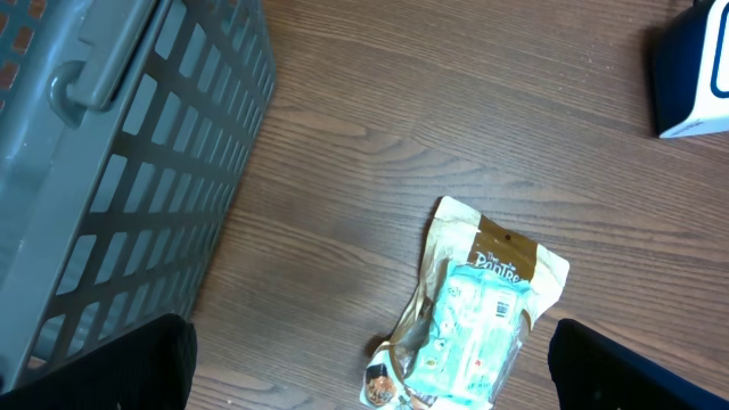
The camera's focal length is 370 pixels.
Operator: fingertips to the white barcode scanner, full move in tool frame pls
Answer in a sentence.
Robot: The move that takes the tool tip to the white barcode scanner, in its own frame, is 30.1 cm to the right, 5.2 cm up and 29.7 cm forward.
